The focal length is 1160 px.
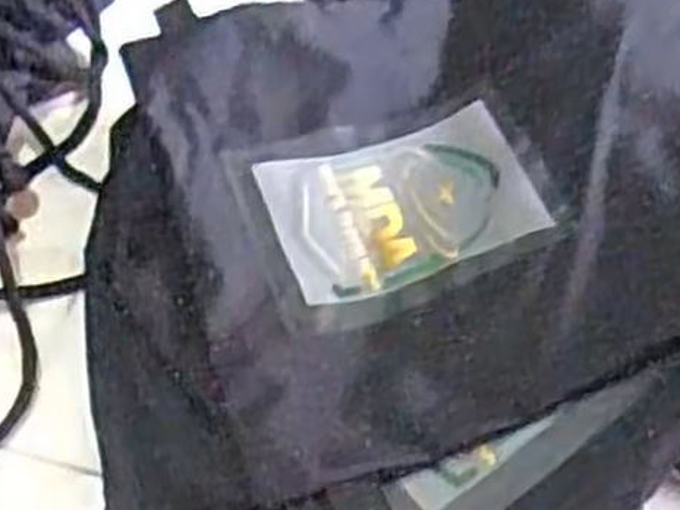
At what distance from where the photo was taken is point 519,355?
0.541 meters

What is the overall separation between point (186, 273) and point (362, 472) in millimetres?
140

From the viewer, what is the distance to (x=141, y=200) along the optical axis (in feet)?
1.999

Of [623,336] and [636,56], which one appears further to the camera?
[636,56]

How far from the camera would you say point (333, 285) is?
0.578 metres

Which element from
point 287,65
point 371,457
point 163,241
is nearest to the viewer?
point 371,457

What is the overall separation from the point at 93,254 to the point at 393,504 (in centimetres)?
20.9

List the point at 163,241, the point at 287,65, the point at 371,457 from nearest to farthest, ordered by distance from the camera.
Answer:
the point at 371,457
the point at 163,241
the point at 287,65

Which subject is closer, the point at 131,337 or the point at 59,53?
the point at 131,337

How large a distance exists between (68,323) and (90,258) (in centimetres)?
4.2

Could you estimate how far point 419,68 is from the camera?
0.679 metres

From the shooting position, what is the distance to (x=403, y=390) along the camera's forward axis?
54.1 cm

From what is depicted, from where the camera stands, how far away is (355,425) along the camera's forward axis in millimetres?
534

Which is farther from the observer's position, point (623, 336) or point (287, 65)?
point (287, 65)

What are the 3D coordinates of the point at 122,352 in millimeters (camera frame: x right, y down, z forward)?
(-107, 48, 569)

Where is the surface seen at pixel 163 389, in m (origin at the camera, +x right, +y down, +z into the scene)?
(-0.085, 0.064, 0.556)

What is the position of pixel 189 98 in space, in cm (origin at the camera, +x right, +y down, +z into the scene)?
(-8.1, -8.4, 63.1)

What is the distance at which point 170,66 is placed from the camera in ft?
2.084

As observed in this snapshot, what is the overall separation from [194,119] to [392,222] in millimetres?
123

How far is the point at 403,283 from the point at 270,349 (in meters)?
0.074

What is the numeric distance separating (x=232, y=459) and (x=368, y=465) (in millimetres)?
63

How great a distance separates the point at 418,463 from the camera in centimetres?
52.2

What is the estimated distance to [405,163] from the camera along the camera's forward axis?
2.024 feet
